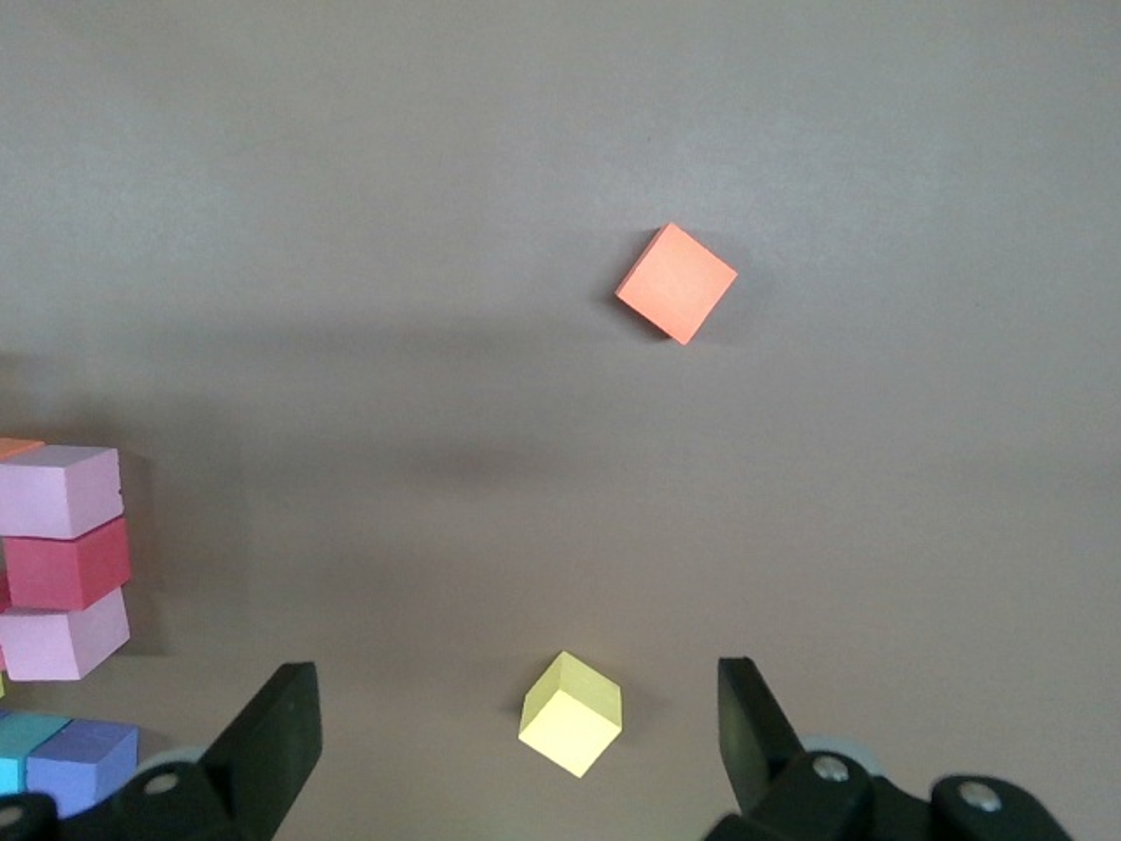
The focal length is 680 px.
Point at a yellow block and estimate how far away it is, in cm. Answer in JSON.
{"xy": [573, 708], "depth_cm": 54.8}
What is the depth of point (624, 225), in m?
0.518
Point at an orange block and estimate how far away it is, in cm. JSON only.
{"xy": [678, 281], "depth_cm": 47.1}
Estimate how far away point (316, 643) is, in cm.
61.3
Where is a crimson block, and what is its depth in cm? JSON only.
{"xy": [53, 573], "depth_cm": 53.5}
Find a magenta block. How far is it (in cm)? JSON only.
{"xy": [60, 491], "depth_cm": 52.0}
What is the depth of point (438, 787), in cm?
64.2
